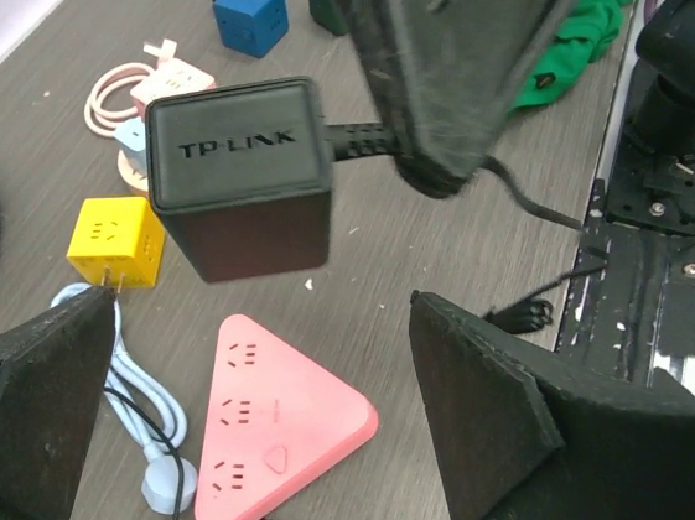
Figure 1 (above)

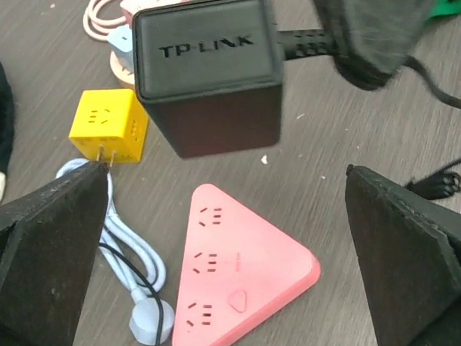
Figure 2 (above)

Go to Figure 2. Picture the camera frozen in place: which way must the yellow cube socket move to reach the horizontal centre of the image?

Right.

